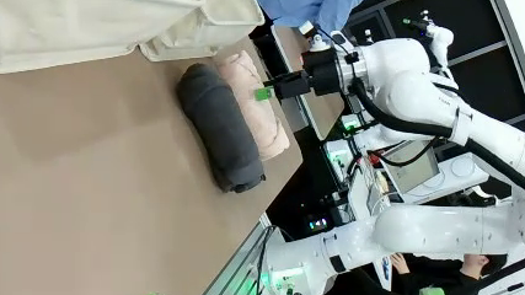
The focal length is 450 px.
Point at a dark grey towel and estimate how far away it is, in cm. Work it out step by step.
Pixel: (207, 100)
Edge pixels: (192, 67), (248, 188)
Span in the image = sqrt((248 - 192)^2 + (188 - 67)^2) = 133 px
Actual span ≈ 20.9 cm
Distance = focal length * actual span / span in the image = 450 * 20.9 / 133 = 70.7 cm
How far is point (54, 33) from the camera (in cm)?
35.3
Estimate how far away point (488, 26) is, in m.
3.710
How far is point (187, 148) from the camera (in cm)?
64.9
